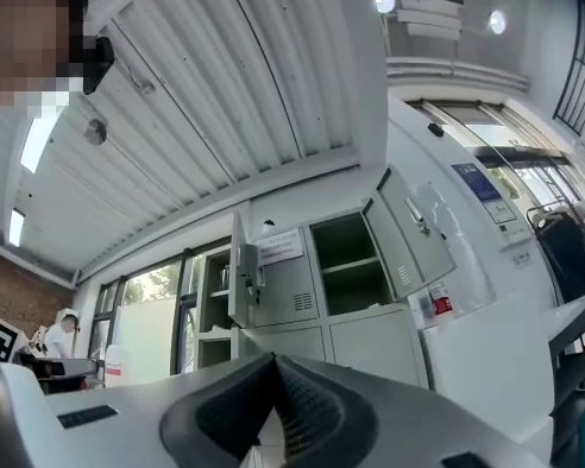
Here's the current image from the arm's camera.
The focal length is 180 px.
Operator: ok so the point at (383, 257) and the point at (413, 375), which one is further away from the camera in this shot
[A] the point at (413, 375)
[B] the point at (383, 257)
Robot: B
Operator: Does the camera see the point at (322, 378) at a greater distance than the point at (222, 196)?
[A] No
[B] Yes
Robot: A
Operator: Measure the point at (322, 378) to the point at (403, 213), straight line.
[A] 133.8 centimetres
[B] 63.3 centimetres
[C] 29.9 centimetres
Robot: B
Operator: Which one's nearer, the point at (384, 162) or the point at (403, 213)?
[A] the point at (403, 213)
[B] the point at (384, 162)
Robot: A
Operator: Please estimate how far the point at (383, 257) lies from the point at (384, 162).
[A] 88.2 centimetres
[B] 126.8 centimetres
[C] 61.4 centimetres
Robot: B
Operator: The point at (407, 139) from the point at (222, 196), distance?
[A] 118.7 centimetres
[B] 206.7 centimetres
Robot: B
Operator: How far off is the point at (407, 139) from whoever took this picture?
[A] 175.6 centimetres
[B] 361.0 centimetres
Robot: A
